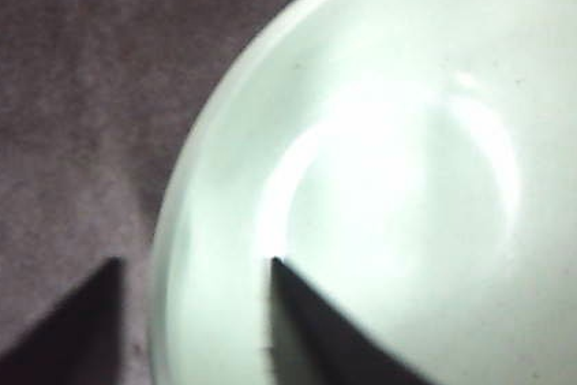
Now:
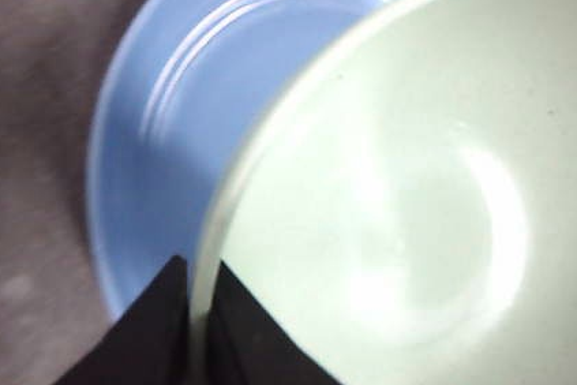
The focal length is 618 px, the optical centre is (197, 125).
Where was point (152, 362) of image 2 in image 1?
on the gripper
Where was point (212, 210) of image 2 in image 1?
moved
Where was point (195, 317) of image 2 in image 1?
on the gripper
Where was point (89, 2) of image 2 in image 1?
out of view
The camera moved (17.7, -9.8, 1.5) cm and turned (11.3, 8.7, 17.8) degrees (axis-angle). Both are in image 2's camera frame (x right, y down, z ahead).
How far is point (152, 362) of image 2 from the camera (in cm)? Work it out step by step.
In image 1: it moves with the camera, so can't triangulate
Estimated depth ~ 8.3 cm
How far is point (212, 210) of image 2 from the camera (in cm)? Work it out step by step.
In image 1: it moved, so can't triangulate
Estimated depth ~ 9.8 cm
